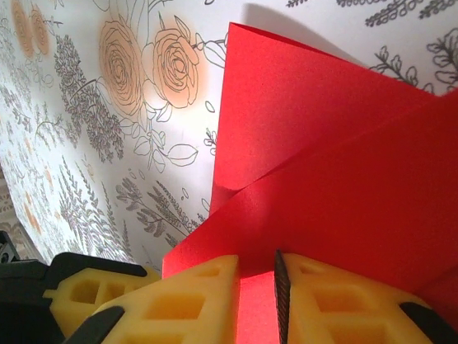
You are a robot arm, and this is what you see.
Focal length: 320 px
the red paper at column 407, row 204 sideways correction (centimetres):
right by 3
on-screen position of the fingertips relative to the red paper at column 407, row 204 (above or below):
below
